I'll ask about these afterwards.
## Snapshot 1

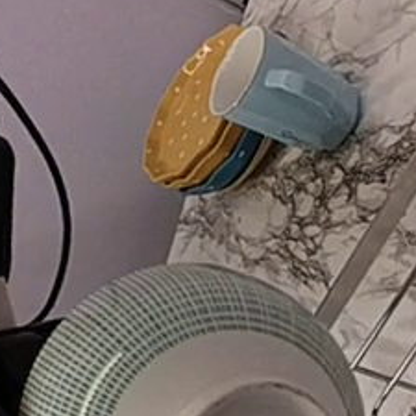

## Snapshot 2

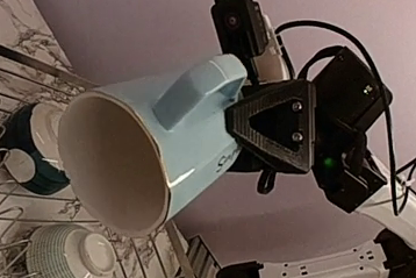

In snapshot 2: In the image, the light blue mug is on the left.
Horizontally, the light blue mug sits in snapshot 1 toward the right.
